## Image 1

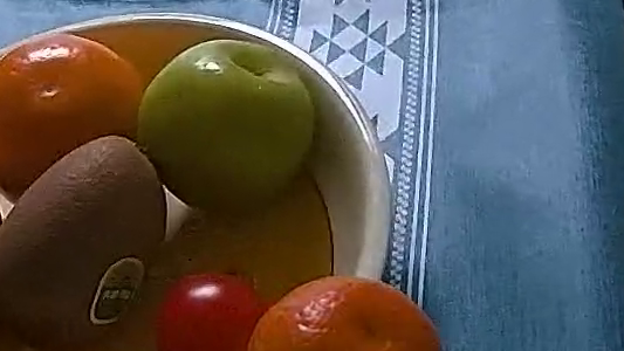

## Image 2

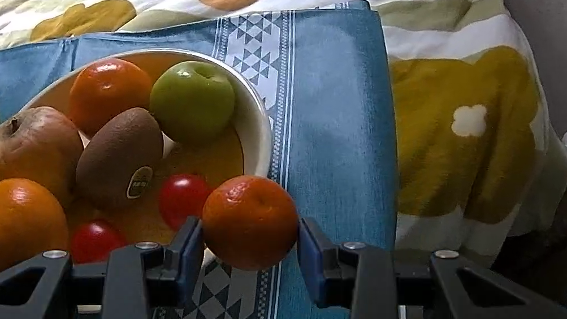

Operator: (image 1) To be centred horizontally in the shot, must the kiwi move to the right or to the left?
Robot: right
